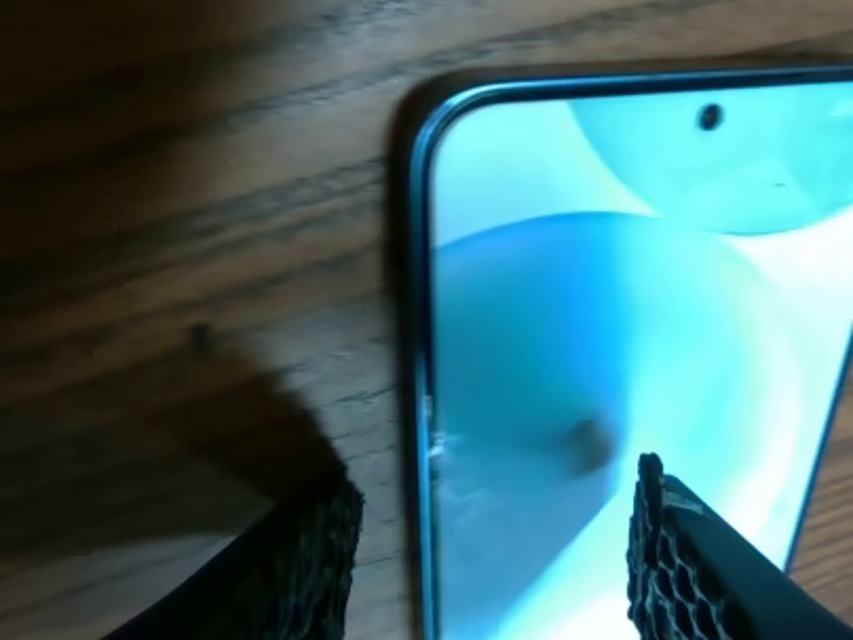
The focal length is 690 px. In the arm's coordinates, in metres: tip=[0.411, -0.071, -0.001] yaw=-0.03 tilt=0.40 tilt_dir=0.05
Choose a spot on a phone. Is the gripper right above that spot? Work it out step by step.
Phone: pixel (668, 281)
Going straight down, the gripper lands at: (483, 485)
Gap right in the image ≈ 0.027 m
Gap up in the image ≈ 0.028 m
Image right, in the arm's axes = (cos(yaw), sin(yaw)) = (cos(-0.03), sin(-0.03)) = (1.000, -0.030)
Image up, in the arm's axes = (-sin(yaw), cos(yaw)) = (0.030, 1.000)
Move = gap right × image right + gap up × image up = 0.027 × (1.000, -0.030) + 0.028 × (0.030, 1.000) = (0.028, 0.027) m
Target = tip + move = (0.411, -0.071) + (0.028, 0.027) = (0.439, -0.044) m
Distance to move = √(0.028² + 0.027²) = 0.039 m
Lined up (within 0.02 m)? 0.039 ≥ 0.02, so no
